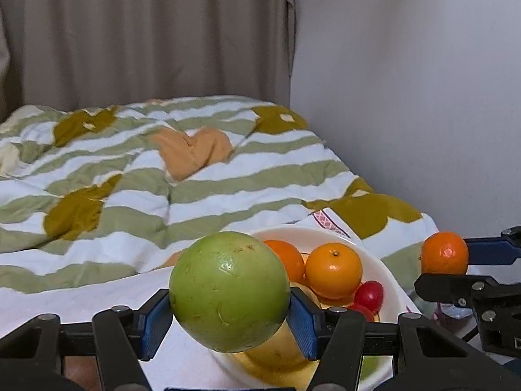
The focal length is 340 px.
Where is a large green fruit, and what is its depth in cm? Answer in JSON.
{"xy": [228, 284], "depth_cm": 12.1}
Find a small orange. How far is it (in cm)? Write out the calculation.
Position in the image: (333, 268)
Edge pixels: (334, 242), (334, 299)
Span in the image = 299 - 242 = 57 px
True span ≈ 5.6 cm
Distance from the camera = focal length * true span / span in the image = 340 * 5.6 / 57 = 33.4 cm
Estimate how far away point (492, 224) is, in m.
0.608
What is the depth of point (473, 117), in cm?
59.9
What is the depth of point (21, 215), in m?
0.658
